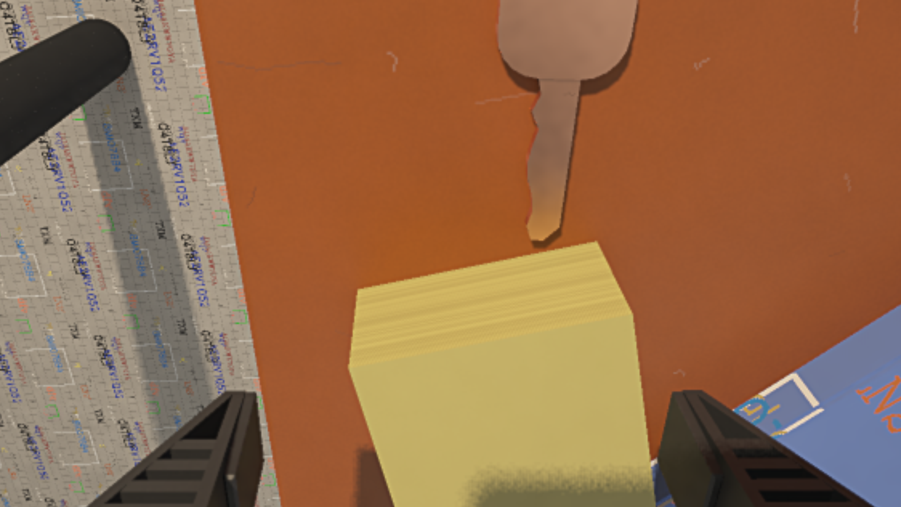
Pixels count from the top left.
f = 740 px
Operator: how far should the hand go to the side and up or down to be in front of the key
Robot: 0.018 metres to the right / 0.050 metres up
Operator: Quick one: lateral offset from the jaws to the block?
Robot: 0.009 metres to the right
Operator: Would you say pixel x=709, y=166 is left or right of the gripper?
Robot: right
Operator: Is the gripper going to be short of the block even after moving 0.025 metres in the direction it points? Return a boolean.
Robot: false
Operator: How big a vertical shift, in the tool frame, aims the gripper at pixel x=709, y=166?
Robot: 0.026 metres up
Operator: Report the depth value at the key.
Robot: approximately 0.128 metres
